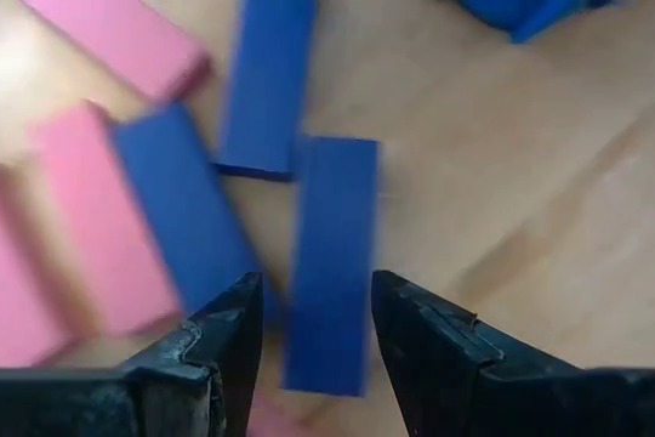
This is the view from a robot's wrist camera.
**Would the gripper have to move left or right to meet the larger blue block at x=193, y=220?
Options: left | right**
left

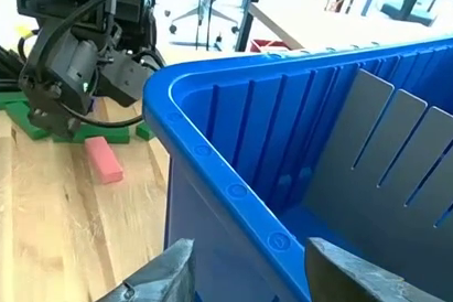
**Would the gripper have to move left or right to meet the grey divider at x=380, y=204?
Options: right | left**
right

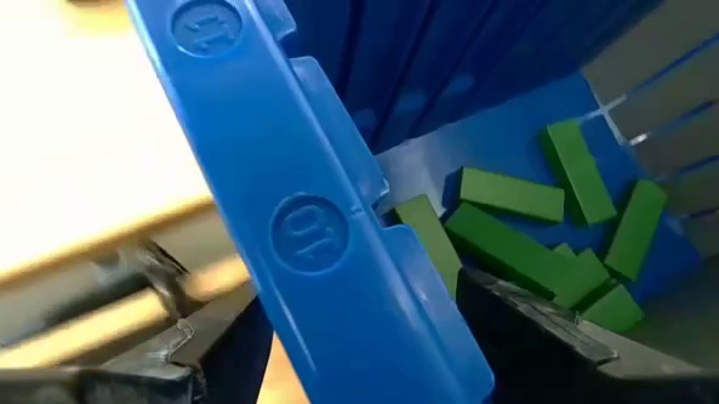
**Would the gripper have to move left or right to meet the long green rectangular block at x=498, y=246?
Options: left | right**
right

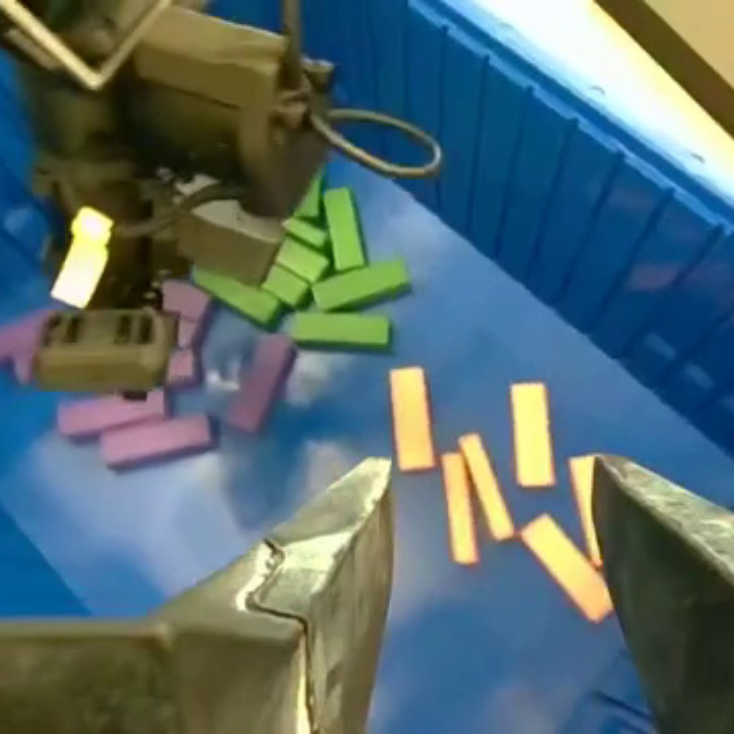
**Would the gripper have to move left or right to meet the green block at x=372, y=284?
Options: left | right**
left

